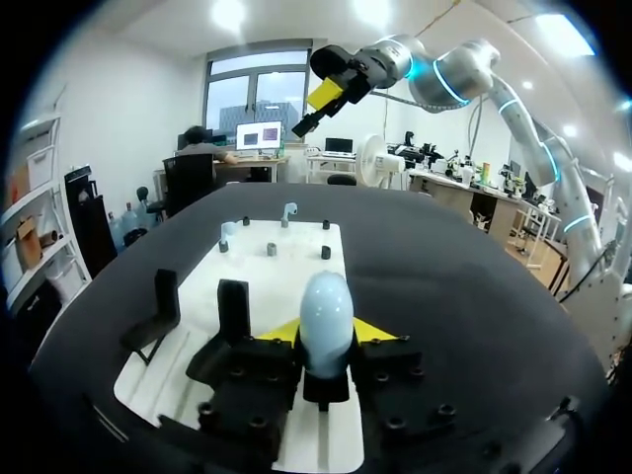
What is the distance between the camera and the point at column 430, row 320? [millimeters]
Looks like 150mm.
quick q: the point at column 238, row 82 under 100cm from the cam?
Nope.
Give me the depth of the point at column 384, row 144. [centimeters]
Estimated at 114.3cm.
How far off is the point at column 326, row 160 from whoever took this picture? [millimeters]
About 2013mm from the camera.
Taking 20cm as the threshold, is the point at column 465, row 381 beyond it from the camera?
Nope.
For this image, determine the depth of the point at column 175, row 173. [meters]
The camera is 1.244m from the point at column 175, row 173.
